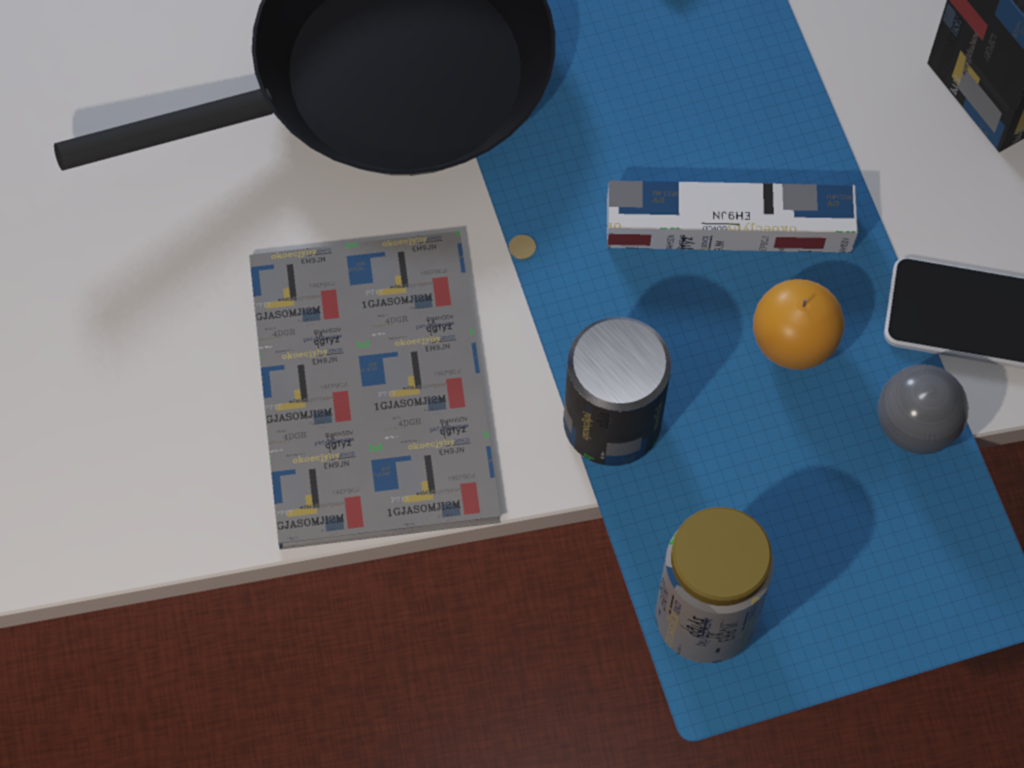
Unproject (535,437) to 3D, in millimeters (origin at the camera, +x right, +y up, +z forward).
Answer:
(18, -40, 1835)

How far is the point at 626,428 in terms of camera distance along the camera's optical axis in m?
1.757

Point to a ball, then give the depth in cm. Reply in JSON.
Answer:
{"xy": [923, 409], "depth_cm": 177.7}

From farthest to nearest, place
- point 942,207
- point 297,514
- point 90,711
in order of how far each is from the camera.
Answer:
point 90,711, point 942,207, point 297,514

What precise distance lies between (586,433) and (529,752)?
2.180 feet

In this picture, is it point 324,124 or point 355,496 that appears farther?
point 324,124

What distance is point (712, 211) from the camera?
187.6cm

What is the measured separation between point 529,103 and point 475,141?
5.5 centimetres

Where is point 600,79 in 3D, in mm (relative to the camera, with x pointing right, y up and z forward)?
(71, 245, 1964)

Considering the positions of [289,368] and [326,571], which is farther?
[326,571]

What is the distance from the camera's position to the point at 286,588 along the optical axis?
2.429m

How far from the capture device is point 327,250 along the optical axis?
188.3 centimetres

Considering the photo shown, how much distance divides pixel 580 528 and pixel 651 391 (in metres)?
0.744

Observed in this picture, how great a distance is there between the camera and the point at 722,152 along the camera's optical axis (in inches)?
76.28

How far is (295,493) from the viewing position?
5.902ft

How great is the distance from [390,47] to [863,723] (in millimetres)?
851

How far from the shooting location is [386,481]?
5.918ft

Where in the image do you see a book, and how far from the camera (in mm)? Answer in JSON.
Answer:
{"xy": [372, 390], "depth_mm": 1834}

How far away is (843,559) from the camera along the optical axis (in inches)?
70.67
